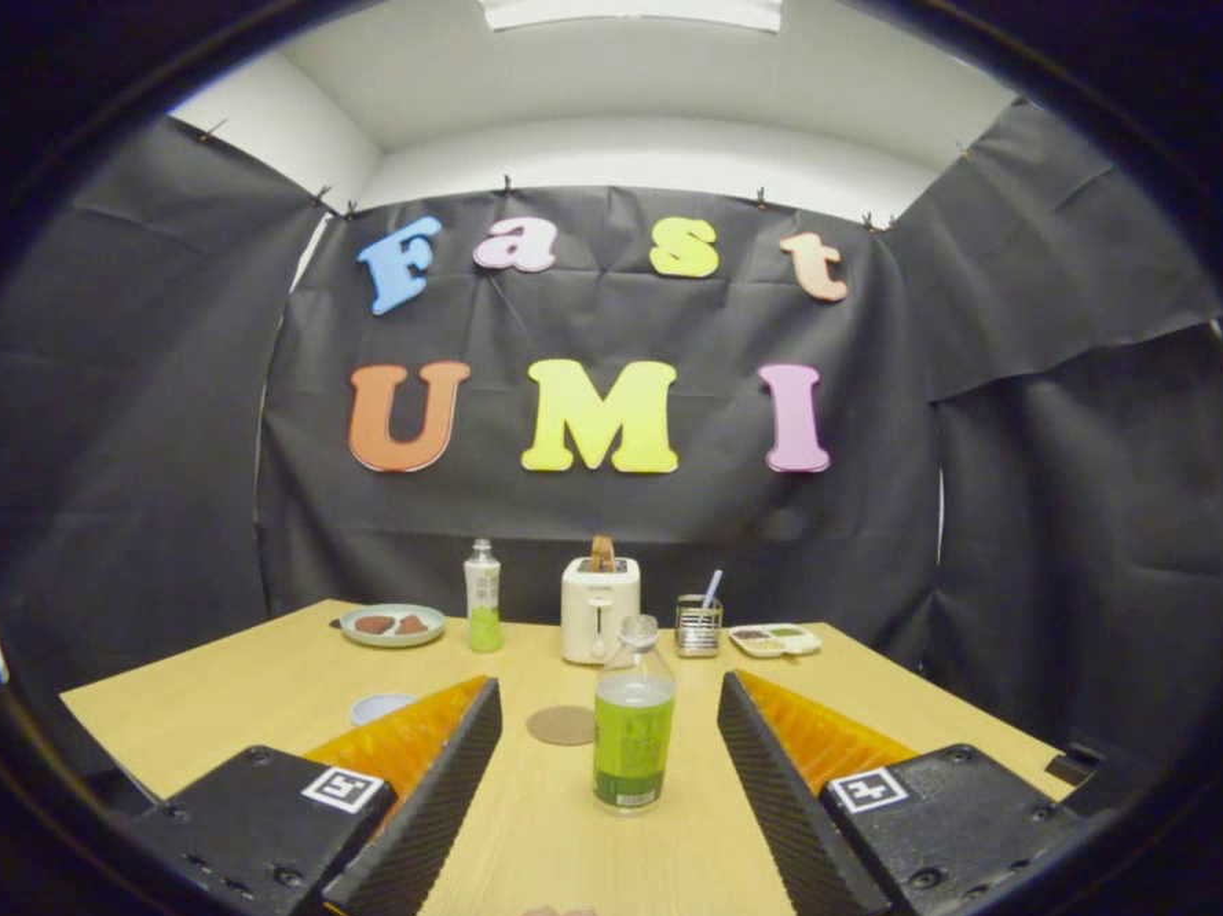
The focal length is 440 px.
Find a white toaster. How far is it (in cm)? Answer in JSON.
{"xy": [600, 608], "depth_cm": 66.6}
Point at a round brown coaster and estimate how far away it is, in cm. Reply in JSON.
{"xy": [561, 725], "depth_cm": 45.8}
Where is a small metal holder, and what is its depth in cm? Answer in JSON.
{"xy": [698, 625], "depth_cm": 73.0}
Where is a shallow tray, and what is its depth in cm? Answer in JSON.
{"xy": [775, 640], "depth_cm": 73.9}
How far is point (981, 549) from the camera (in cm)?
77.6
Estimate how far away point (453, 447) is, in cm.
96.0
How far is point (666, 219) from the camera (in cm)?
101.6
